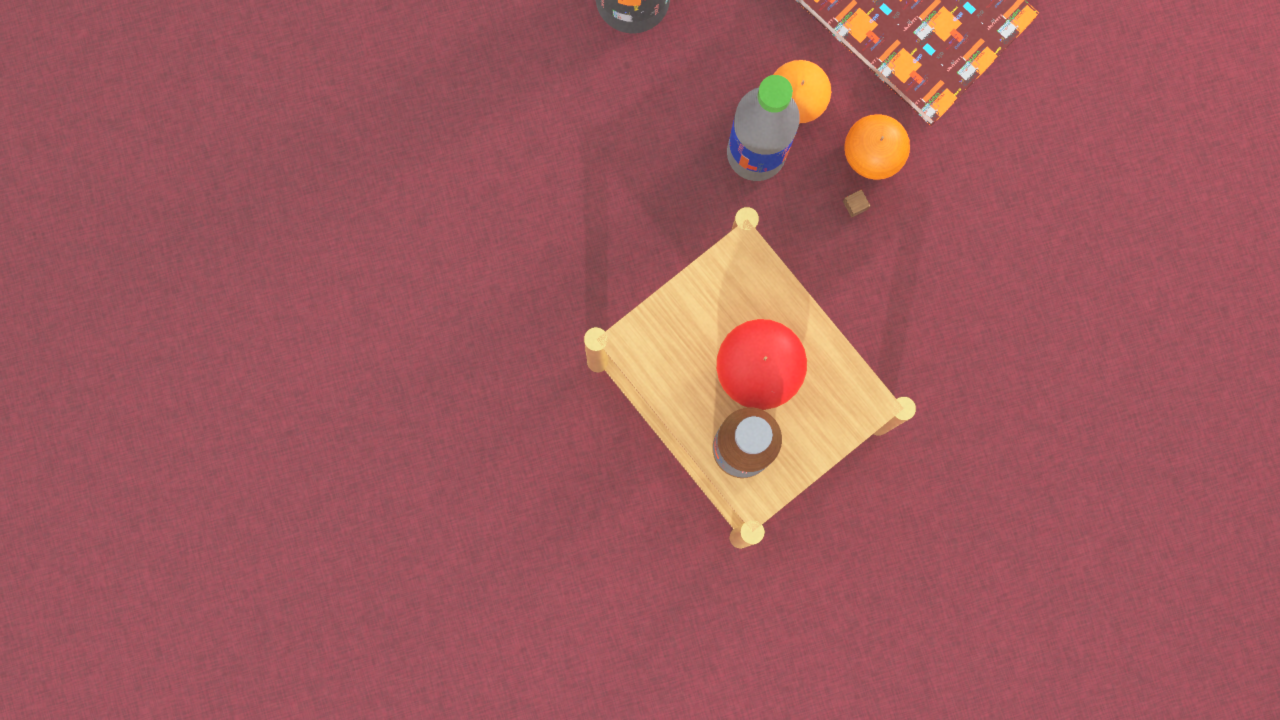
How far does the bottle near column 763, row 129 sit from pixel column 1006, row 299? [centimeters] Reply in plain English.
The distance is about 33 cm.

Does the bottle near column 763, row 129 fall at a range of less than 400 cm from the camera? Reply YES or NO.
YES

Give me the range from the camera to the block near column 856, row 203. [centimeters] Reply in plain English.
Its depth is about 187 cm.

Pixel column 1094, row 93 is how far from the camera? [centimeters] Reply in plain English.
191 cm.

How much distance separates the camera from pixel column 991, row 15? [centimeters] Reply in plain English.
Depth: 190 cm.

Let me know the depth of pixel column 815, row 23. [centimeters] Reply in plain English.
191 cm.

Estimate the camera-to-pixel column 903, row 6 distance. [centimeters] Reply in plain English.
Depth: 190 cm.

